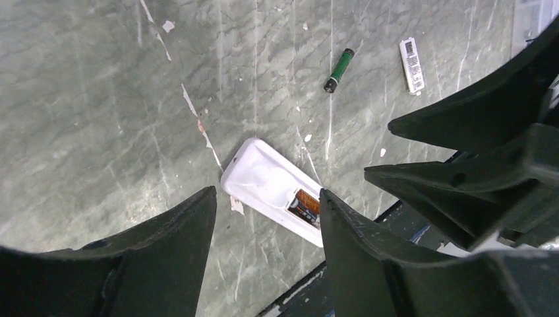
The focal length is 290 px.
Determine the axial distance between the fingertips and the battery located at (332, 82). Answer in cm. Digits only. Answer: 13.3
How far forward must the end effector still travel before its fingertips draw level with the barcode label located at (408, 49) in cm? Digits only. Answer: 20.4
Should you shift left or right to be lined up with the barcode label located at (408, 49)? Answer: right
